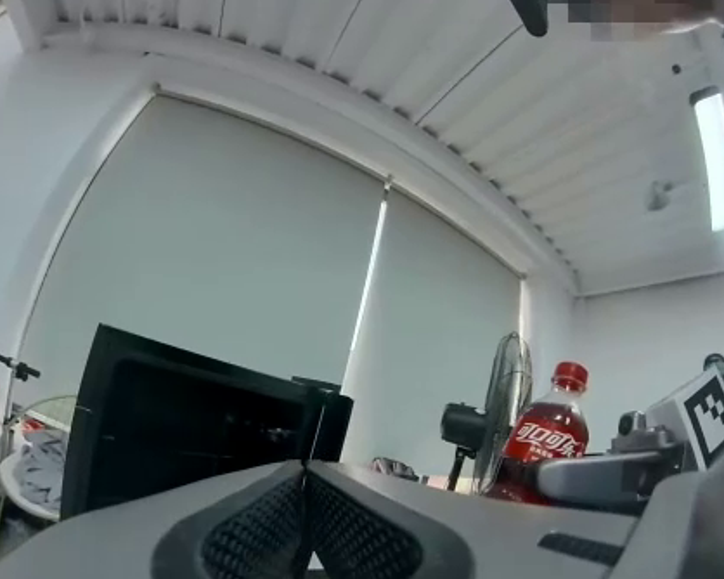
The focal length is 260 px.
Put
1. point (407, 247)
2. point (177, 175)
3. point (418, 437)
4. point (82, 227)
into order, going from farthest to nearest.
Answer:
1. point (407, 247)
2. point (418, 437)
3. point (177, 175)
4. point (82, 227)

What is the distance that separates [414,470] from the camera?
1545mm

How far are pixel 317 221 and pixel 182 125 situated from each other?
105.0cm

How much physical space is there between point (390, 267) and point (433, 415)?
1.055 m

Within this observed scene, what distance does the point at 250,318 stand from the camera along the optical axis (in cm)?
124.5

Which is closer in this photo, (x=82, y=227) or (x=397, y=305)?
(x=82, y=227)

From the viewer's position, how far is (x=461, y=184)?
2.038 meters

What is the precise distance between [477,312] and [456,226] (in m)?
0.730

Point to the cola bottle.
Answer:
(541, 439)

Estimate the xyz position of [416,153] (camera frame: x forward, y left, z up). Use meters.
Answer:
(1.855, -0.412, 0.976)

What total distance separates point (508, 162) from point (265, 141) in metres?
1.786

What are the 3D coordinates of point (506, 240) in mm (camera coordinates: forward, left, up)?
(2326, -1303, 461)

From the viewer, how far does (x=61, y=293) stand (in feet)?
2.498

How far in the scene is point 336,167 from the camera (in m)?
1.749

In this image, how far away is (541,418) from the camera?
17.0cm

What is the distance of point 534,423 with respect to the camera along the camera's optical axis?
17.0 centimetres

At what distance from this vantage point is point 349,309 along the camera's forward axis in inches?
61.04
